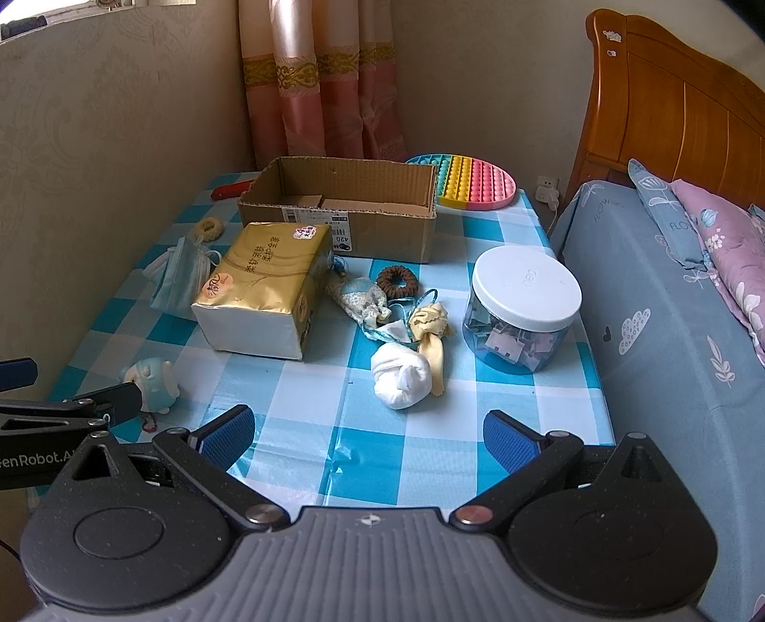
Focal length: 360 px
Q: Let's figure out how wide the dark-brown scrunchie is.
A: Roughly 42 mm.
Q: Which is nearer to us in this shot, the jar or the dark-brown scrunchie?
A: The jar.
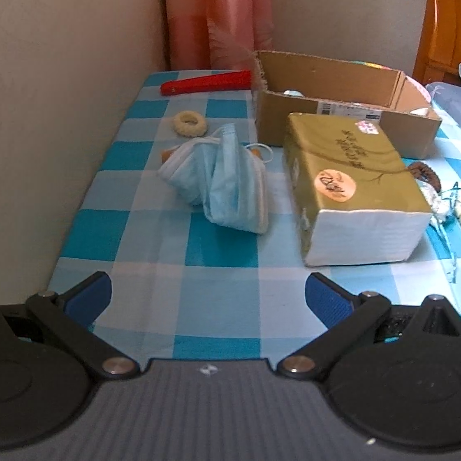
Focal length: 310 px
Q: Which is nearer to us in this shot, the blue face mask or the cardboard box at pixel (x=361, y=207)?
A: The cardboard box.
